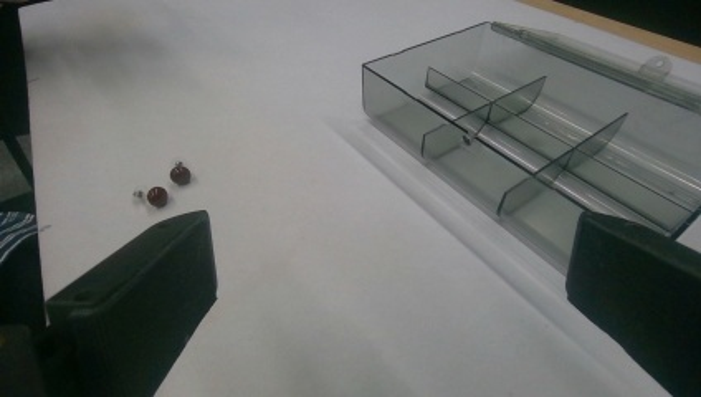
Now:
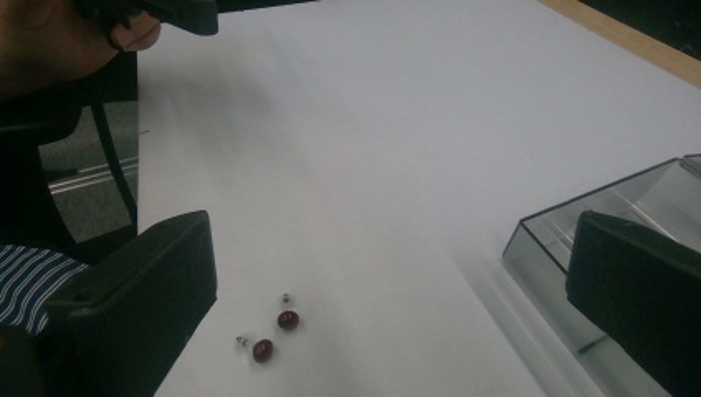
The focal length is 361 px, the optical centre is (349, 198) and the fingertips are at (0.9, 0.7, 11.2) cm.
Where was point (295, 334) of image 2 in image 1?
[188, 187]
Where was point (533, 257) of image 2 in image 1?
[389, 98]
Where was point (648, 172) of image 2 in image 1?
[468, 32]
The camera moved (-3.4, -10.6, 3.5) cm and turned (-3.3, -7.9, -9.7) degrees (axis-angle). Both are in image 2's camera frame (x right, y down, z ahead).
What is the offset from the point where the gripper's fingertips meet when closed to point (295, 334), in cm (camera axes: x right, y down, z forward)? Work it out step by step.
In image 1: (188, 187)
Lens distortion: small
With the camera's turn undone = (188, 187) rotated by (3.3, 7.9, 9.7) degrees = (249, 145)
Disparity in y = 145 − 334 = -189 px
Pixels from centre = 145 − 198 = -53 px
Depth = (focal length × move down − pixels from centre × move ahead) / disparity = (361 × (-10.6) − (-53) × 3.5) / (-189) = (-3826.6 − (-185.5)) / (-189) = -3641.1 / (-189) = 19.3 cm
Right of the camera = (x − centre x) × depth / focal length = (295 − 349) × 19.3 / 361 = -2.9 cm
Down from the camera = (y − centre y) × depth / focal length = (334 − 198) × 19.3 / 361 = 7.3 cm
From the fingertips = (right, down, depth) − fingertips = (-2.9, 7.3, 19.3) − (0.9, 0.7, 11.2) = (-3.8, 6.6, 8.1) cm
If I closed now, would that point be between the fingertips? no
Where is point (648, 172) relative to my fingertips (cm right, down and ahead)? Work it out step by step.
In image 1: (468, 32)
Lens distortion: small
With the camera's turn undone = (468, 32) rotated by (3.3, 7.9, 9.7) degrees = (562, 24)
Disparity in y = 24 − 172 = -148 px
Pixels from centre = 24 − 198 = -174 px
Depth = (focal length × move down − pixels from centre × move ahead) / disparity = (361 × (-10.6) − (-174) × 3.5) / (-148) = (-3826.6 − (-609)) / (-148) = -3217.6 / (-148) = 21.7 cm
Right of the camera ≈ 18.2 cm
Down from the camera ≈ -1.5 cm
From the fingertips = (right, down, depth) − fingertips = (18.2, -1.5, 21.7) − (0.9, 0.7, 11.2) = (17.3, -2.2, 10.5) cm
If I closed now, would that point be between the fingertips? no
